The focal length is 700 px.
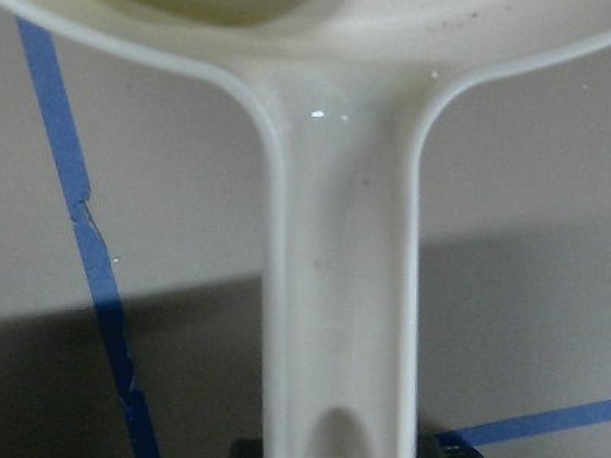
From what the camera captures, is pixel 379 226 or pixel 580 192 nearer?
pixel 379 226

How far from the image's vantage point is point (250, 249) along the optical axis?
254 millimetres

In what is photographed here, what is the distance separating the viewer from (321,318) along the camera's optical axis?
13.5cm

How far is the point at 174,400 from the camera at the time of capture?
26.9 centimetres

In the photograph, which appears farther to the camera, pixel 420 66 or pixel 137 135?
pixel 137 135

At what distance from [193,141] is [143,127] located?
0.018 m

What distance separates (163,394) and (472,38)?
179 mm

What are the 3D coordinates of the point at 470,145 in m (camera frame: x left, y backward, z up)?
(-0.059, -0.251, 0.030)

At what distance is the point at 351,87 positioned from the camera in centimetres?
13.6

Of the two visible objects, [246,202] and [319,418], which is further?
[246,202]

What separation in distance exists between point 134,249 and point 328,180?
0.134 m

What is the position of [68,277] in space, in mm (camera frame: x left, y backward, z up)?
(87, -251, -18)

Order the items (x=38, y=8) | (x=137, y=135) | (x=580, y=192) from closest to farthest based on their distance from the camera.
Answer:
(x=38, y=8) → (x=137, y=135) → (x=580, y=192)

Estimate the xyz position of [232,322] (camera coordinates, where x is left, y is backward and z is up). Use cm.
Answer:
(2.8, -26.2, -3.5)

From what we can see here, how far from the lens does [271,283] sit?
0.134 metres

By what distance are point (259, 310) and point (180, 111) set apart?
0.261 ft

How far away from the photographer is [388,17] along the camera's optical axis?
17.4cm

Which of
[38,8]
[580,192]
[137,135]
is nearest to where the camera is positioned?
[38,8]

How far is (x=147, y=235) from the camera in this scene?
0.249 metres

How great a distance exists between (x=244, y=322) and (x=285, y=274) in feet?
0.438

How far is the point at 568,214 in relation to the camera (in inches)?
10.29

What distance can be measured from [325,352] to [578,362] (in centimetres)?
18.1

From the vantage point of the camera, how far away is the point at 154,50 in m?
0.130
